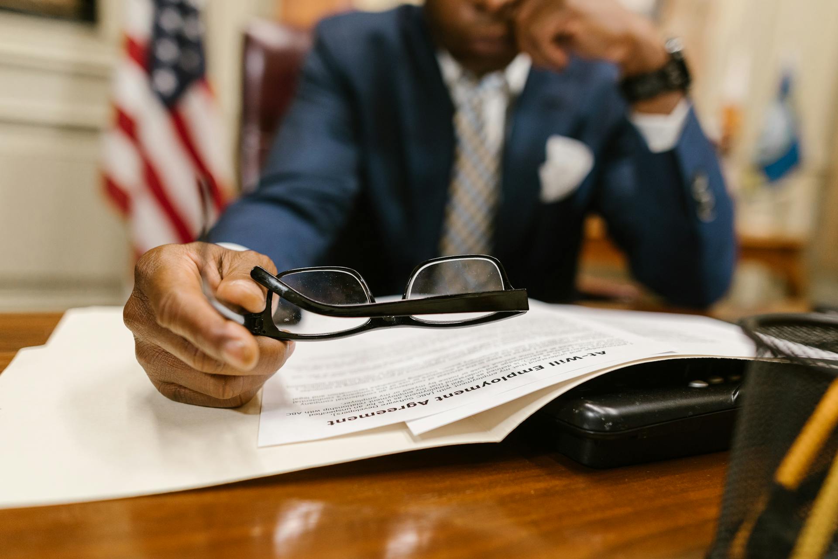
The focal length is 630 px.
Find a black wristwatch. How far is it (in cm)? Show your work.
Position in the image: (660, 77)
Edges: (626, 99), (685, 60)
Span in the image = √((685 - 626)² + (99 - 60)²) = 71 px
True span ≈ 7.2 cm
Distance = focal length × true span / span in the image = 630 × 7.2 / 71 = 63.9 cm
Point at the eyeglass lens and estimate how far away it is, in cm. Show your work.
Position in the image: (319, 293)
Edges: (273, 313), (365, 289)
Span in the image = √((365 - 273)² + (313 - 289)²) = 95 px
True span ≈ 4.3 cm
Distance = focal length × true span / span in the image = 630 × 4.3 / 95 = 28.5 cm
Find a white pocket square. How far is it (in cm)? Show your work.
Position in the image: (564, 167)
Edges: (547, 203), (576, 140)
Span in the image = √((576 - 547)² + (203 - 140)²) = 69 px
True span ≈ 8.1 cm
Distance = focal length × true span / span in the image = 630 × 8.1 / 69 = 74.0 cm
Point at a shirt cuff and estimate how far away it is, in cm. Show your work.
Position in the image: (662, 126)
Edges: (643, 136), (689, 114)
Span in the image = √((689 - 643)² + (136 - 114)²) = 51 px
True span ≈ 5.3 cm
Distance = focal length × true span / span in the image = 630 × 5.3 / 51 = 65.5 cm
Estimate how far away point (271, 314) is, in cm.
27.7
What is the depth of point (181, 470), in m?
0.256
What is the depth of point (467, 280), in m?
0.310
